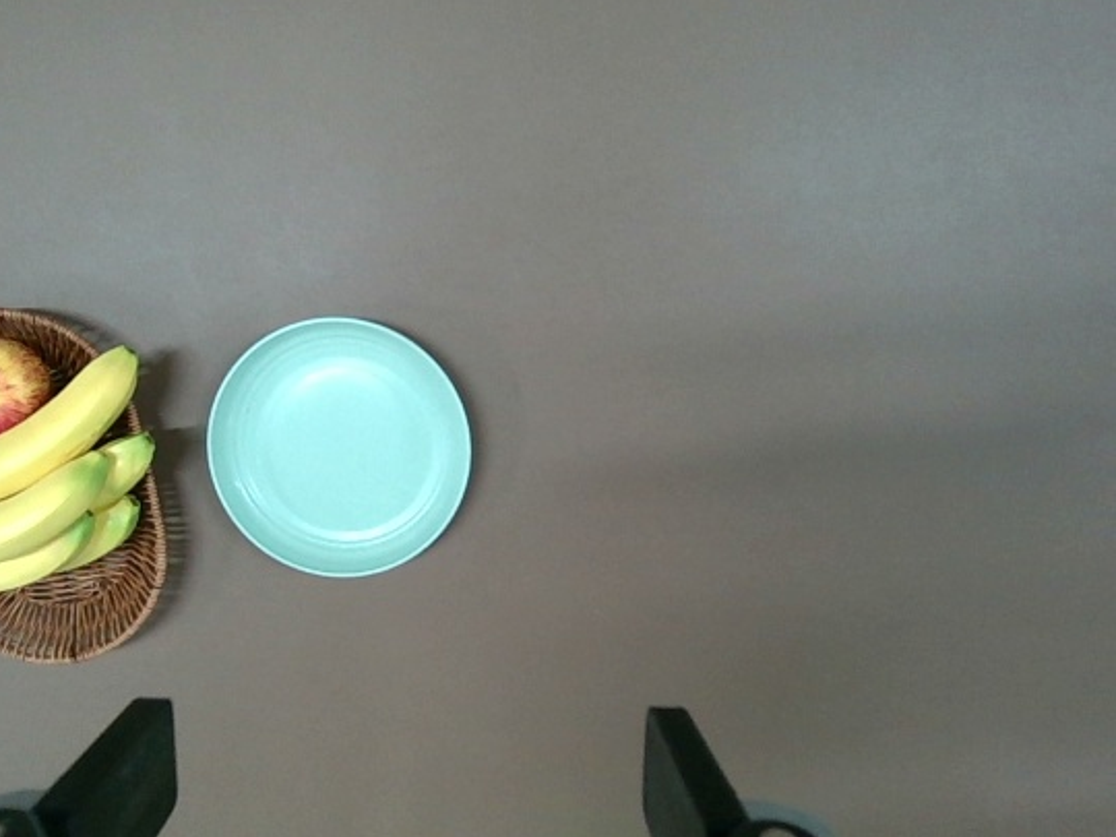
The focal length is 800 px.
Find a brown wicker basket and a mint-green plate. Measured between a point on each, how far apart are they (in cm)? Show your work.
Brown wicker basket: at (67, 616), depth ≈ 64.6 cm
Mint-green plate: at (337, 430), depth ≈ 61.8 cm
Offset across the image ≈ 27.0 cm
Depth offset = 64.6 - 61.8 = 2.8 cm
Total distance = √(offset across the image² + depth offset²) = √(27.0² + 2.8²) = 27.1 cm
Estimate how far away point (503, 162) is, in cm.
57.9
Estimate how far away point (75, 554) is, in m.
0.57
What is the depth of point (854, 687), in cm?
65.1
